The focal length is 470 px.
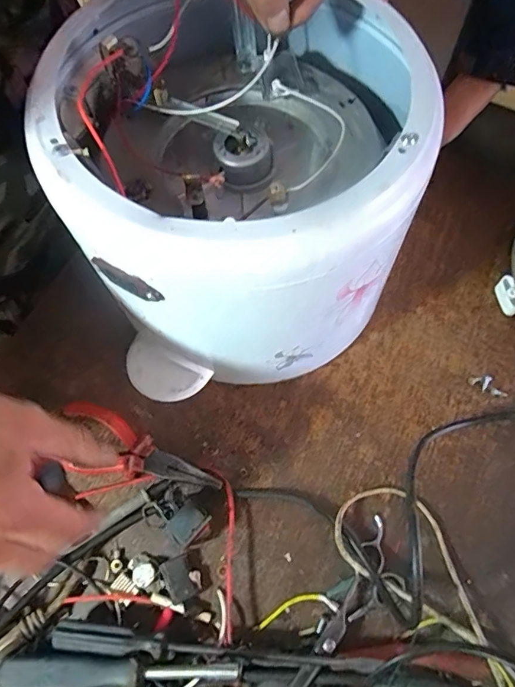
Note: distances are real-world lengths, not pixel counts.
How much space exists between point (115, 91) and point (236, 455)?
29.1 centimetres

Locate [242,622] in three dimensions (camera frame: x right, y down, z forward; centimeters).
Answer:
(-1.0, 20.3, 34.4)

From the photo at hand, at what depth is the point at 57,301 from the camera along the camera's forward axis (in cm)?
44.5

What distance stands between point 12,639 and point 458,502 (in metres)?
0.338

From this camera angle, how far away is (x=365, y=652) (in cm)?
32.2

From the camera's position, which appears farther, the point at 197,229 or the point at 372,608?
the point at 372,608

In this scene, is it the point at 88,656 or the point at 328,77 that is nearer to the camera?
the point at 88,656

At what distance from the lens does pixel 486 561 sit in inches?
13.85

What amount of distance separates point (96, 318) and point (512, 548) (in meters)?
0.402

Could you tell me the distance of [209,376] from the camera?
1.284 feet

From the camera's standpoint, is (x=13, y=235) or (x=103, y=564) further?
(x=13, y=235)

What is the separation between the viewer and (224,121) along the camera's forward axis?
1.053ft

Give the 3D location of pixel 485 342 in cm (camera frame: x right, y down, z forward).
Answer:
(20.9, -0.1, 41.8)

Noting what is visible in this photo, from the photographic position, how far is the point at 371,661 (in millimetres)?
313

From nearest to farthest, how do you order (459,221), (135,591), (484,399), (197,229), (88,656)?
(197,229)
(88,656)
(135,591)
(484,399)
(459,221)

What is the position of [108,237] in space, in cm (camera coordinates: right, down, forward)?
(-8.2, -5.8, 26.2)

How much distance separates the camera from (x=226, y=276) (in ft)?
0.822

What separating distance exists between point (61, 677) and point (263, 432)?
0.211 meters

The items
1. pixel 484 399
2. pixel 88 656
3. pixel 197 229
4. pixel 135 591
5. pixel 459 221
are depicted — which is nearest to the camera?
pixel 197 229

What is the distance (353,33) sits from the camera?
349 mm

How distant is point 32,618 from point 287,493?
0.198m

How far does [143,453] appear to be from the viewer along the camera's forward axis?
1.252ft

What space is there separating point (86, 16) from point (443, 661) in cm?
49.7
